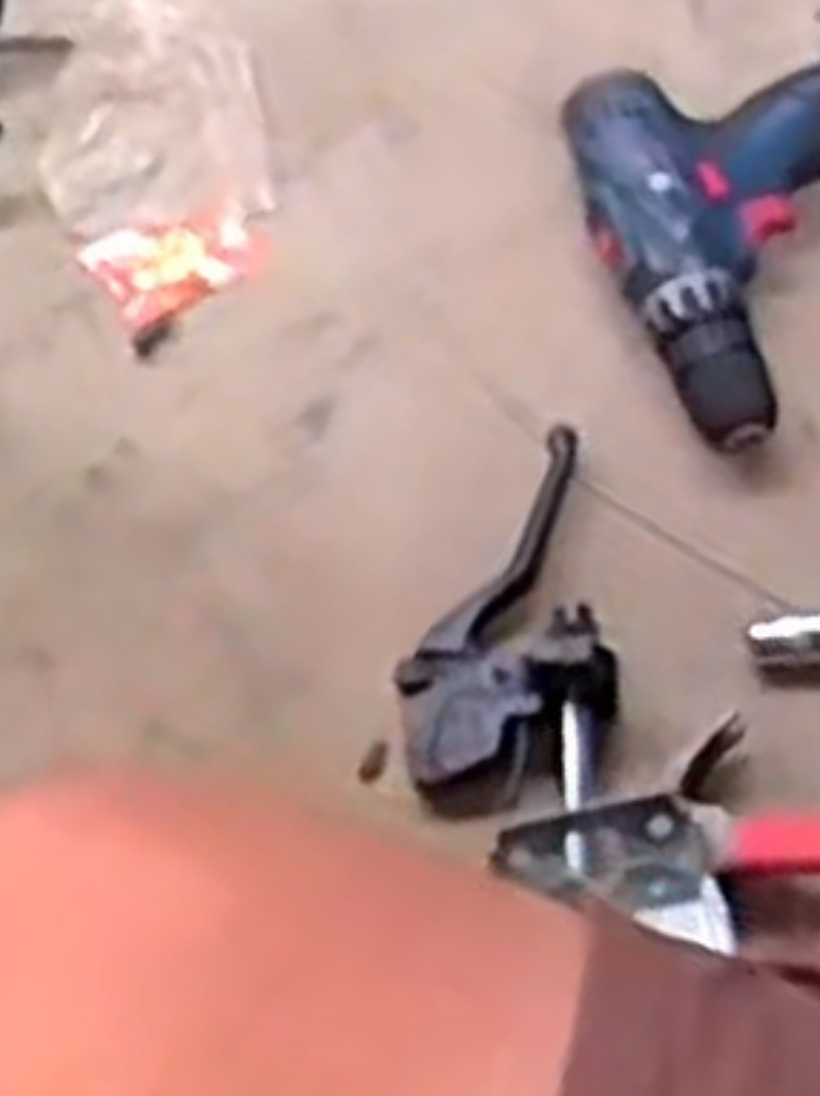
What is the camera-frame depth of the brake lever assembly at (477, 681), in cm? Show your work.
Edge pixels: (549, 432), (596, 788)
Physical size parallel to the image plane ~ 14.4 cm
Size in the image = sqrt((596 - 549)**2 + (788 - 432)**2) = 359 px
Focal length ~ 2150 px
Depth = focal length * physical size / size in the image = 2150 * 14.4 / 359 = 86.2 cm
